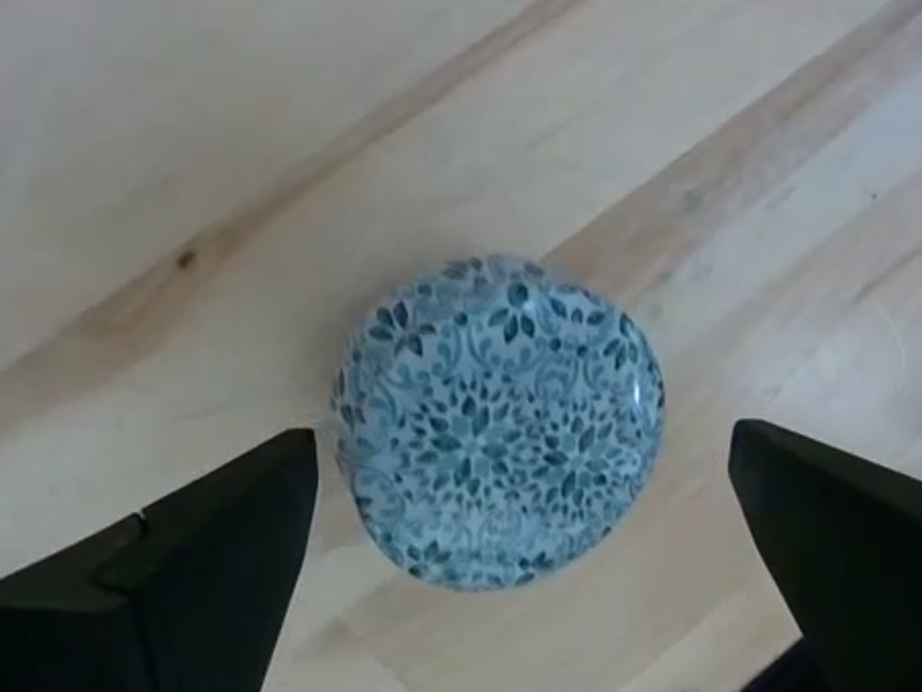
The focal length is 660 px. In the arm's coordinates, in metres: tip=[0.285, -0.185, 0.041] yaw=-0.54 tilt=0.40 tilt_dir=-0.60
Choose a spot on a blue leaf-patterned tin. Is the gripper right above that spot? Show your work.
Blue leaf-patterned tin: pixel (498, 417)
Going straight down, the gripper lands at: (496, 423)
Error right in the image ≈ 0.001 m
Error up in the image ≈ 0.001 m
Image right, in the arm's axes = (cos(yaw), sin(yaw)) = (cos(-0.54), sin(-0.54)) = (0.858, -0.514)
Image up, in the arm's axes = (-sin(yaw), cos(yaw)) = (0.514, 0.858)
Move = error right × image right + error up × image up = 0.001 × (0.858, -0.514) + 0.001 × (0.514, 0.858) = (0.001, 0.000) m
Target = tip + move = (0.285, -0.185) + (0.001, 0.000) = (0.286, -0.185) m
Length of the move = √(0.001² + 0.000²) = 0.001 m
Lined up (within 0.02 m)? 0.001 < 0.02, so yes
